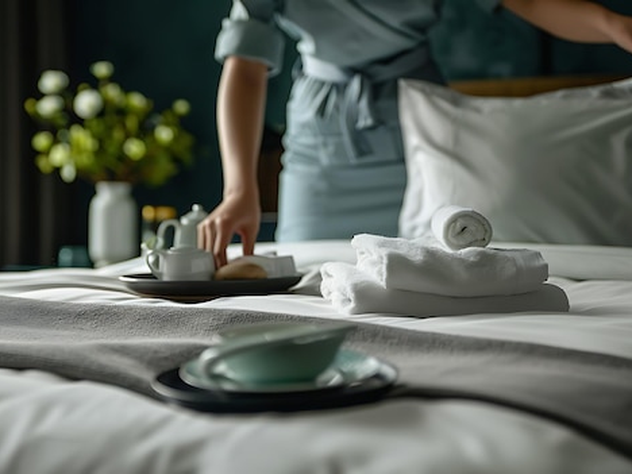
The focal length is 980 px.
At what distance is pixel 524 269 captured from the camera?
4.56ft

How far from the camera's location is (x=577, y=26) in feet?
8.64

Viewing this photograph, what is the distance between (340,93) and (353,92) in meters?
0.06

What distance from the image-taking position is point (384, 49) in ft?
8.84

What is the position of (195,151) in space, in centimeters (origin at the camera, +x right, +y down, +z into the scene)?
(-53, -38, 431)

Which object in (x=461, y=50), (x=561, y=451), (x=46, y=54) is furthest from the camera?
(x=46, y=54)

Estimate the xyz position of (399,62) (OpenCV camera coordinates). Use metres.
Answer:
(0.23, -0.49, 2.74)

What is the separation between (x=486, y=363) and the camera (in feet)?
3.20

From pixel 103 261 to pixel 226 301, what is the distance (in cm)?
226

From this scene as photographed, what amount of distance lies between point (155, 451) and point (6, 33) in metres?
3.72

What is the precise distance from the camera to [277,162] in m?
3.82

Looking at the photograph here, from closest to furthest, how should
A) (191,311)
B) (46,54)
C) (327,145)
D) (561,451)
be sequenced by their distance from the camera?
(561,451) → (191,311) → (327,145) → (46,54)

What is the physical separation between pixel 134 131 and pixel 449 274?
2659 mm

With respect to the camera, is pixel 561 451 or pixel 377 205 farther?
pixel 377 205

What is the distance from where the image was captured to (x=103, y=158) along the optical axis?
12.2ft

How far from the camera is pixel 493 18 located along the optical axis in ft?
11.2

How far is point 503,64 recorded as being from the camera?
3.40 m

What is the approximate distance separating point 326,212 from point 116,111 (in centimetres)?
165

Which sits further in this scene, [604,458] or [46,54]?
[46,54]

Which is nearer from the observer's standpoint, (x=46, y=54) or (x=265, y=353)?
(x=265, y=353)

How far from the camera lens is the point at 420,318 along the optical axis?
1.40 metres

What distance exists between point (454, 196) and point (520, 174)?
0.16 m

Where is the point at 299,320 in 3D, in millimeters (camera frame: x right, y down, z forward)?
(-21, 104, 1214)
